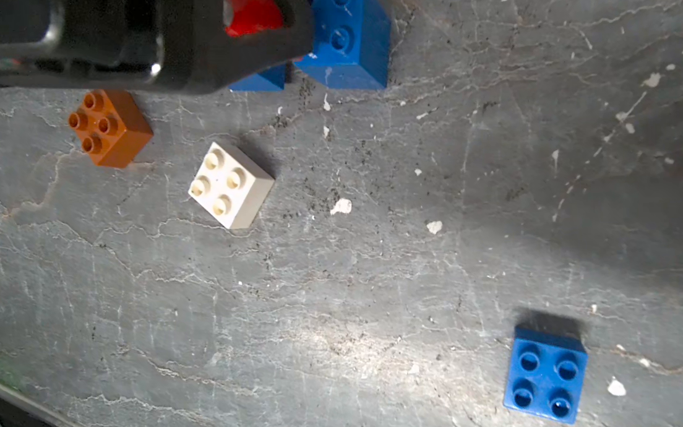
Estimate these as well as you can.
What's the distance to the spot at 265,35 from the camera position in centimetres? No need to be exact. Write numbers in words.
Answer:
Fourteen centimetres.
Range to the spot at 539,270 in centimetres? No need to be exact. Write numbers in words.
Answer:
Nineteen centimetres.
Identify the one closer to the camera: the spot at 526,112 or the spot at 261,228.
Answer:
The spot at 526,112.
